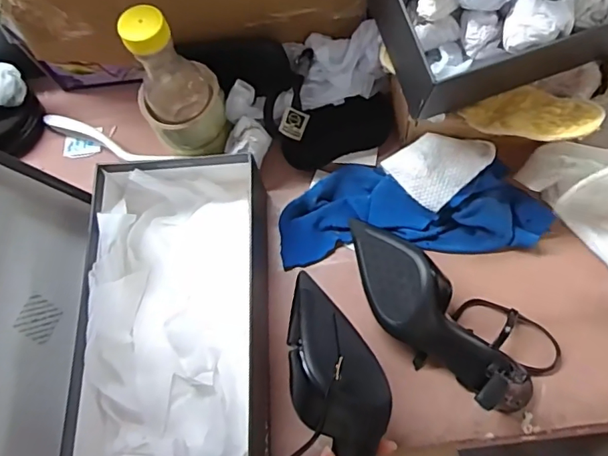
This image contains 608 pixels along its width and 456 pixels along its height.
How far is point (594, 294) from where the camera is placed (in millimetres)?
501

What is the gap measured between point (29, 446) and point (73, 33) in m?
0.411

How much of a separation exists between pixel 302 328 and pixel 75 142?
0.398m

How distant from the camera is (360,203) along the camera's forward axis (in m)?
0.541

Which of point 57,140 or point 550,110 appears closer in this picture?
point 550,110

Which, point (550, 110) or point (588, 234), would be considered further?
point (588, 234)

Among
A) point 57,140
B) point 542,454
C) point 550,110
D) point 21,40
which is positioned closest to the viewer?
point 550,110

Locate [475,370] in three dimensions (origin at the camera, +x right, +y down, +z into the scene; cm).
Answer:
(16.5, 13.6, 47.7)

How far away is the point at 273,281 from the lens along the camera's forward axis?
0.534m

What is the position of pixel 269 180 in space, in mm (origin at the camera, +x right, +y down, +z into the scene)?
(-38, -54, 573)

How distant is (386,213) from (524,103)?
0.171 m

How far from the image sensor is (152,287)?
1.771 feet

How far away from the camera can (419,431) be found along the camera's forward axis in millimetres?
467

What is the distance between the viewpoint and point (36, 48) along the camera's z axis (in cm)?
56.9

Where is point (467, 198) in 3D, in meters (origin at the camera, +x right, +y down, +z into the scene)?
(0.169, -0.030, 0.511)

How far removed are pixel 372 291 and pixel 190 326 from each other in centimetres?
17.9

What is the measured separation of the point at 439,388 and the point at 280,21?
0.416m

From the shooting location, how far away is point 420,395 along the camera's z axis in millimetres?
481

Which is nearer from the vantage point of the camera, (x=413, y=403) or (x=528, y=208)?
(x=413, y=403)

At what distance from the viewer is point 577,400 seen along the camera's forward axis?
46.5 centimetres

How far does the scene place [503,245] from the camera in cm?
52.1

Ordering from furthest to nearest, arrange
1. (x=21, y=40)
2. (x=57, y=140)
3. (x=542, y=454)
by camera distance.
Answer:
(x=542, y=454) → (x=57, y=140) → (x=21, y=40)

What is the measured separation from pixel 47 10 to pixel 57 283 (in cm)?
27.0
